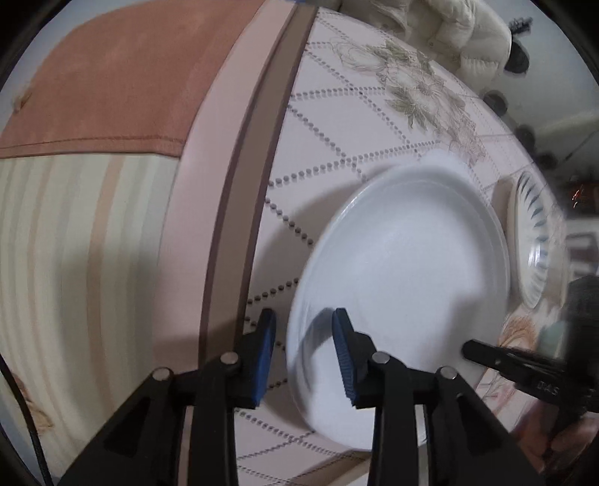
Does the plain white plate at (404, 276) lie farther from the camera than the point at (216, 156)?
Yes
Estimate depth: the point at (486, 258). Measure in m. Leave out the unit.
0.151
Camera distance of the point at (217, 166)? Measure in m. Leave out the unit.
0.113
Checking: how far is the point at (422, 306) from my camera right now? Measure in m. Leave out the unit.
0.143
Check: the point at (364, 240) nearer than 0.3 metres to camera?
Yes
